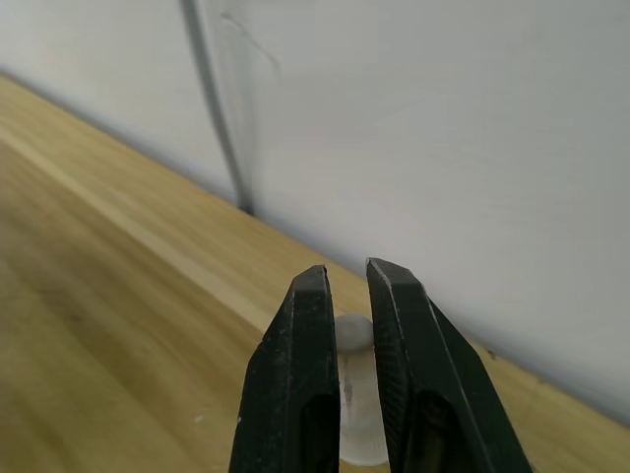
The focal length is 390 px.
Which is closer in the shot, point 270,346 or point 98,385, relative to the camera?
point 270,346

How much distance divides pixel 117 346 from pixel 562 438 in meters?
0.19

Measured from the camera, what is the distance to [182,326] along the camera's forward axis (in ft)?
0.59

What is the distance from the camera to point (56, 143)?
291mm

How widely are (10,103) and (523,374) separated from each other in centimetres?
43.5

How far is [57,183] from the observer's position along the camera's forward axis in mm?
258

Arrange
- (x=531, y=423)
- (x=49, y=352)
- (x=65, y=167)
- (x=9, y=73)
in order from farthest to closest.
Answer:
(x=9, y=73)
(x=65, y=167)
(x=49, y=352)
(x=531, y=423)

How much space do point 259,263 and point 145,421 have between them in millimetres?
87

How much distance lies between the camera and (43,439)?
0.15m

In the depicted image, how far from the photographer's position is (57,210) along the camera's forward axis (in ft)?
0.78

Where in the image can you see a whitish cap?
[354,389]

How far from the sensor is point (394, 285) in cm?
7.7

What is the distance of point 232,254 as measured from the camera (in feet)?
0.68

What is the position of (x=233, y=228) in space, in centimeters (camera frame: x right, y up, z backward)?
(-4.7, 0.7, -22.1)

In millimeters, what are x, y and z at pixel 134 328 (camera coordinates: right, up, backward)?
(-85, -41, -179)

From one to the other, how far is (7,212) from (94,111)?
105 mm

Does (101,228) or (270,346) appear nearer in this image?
(270,346)

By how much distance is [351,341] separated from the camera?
0.293ft
